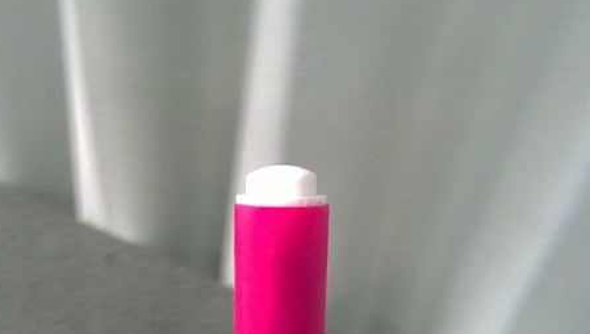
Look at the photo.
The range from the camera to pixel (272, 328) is 8.6 cm.
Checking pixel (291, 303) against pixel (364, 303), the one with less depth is pixel (291, 303).
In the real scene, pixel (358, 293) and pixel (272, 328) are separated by 36.8 cm, point to point.
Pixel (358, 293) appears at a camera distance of 44.5 cm.
